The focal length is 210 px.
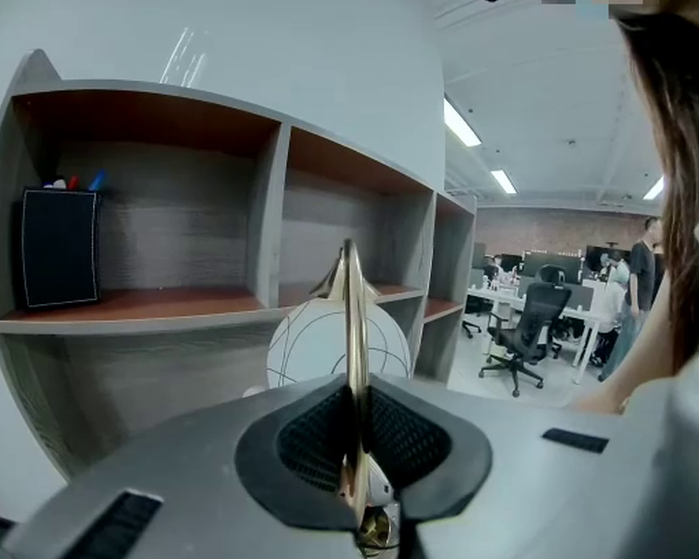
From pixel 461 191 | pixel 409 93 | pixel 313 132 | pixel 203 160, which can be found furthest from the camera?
pixel 461 191

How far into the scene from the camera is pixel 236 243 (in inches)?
11.18

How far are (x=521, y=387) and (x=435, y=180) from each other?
196.5 cm

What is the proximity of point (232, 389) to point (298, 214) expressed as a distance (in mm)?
336

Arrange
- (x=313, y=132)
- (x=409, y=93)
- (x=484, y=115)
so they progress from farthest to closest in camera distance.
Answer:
(x=484, y=115), (x=409, y=93), (x=313, y=132)

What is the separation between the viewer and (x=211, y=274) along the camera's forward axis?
26.8cm

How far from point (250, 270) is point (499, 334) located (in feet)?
6.519

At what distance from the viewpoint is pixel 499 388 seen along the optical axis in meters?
1.420

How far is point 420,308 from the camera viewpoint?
0.397 m

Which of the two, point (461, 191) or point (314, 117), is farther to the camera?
point (461, 191)

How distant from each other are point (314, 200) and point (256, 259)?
181 mm

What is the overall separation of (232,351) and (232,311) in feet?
0.582

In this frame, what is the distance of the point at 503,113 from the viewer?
60.91 inches

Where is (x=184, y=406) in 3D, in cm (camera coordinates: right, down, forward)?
(-28.2, 21.6, 26.6)

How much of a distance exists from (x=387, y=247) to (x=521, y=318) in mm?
1614

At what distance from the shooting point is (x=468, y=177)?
331.4cm

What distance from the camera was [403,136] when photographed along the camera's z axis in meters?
0.470

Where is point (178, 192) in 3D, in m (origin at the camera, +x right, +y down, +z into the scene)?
(-0.232, -0.117, 0.222)

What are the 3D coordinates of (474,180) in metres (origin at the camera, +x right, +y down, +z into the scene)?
(2.385, -1.899, 3.338)

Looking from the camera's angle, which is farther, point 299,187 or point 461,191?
point 461,191

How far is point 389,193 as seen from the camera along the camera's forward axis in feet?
1.384

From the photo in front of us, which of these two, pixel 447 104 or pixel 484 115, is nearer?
pixel 447 104

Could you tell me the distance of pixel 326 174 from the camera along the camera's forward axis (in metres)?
0.338
